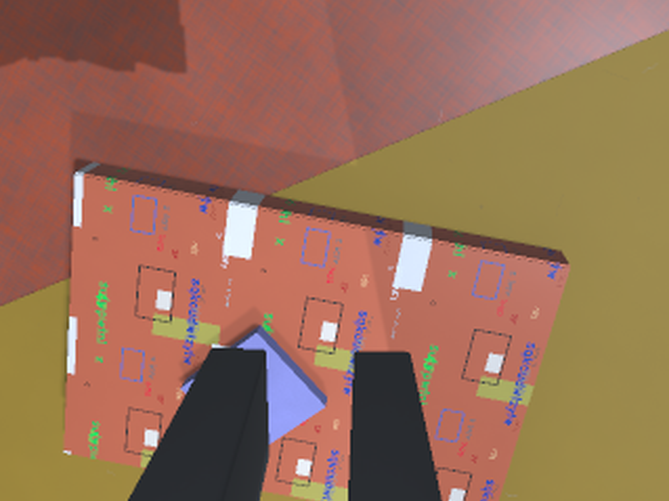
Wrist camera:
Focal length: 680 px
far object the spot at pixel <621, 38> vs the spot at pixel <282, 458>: the spot at pixel <282, 458>
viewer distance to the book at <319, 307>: 13.5 inches
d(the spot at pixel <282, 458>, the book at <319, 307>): 3.7 inches
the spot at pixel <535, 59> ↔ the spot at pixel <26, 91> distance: 9.8 inches
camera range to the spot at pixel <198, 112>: 13.1 inches
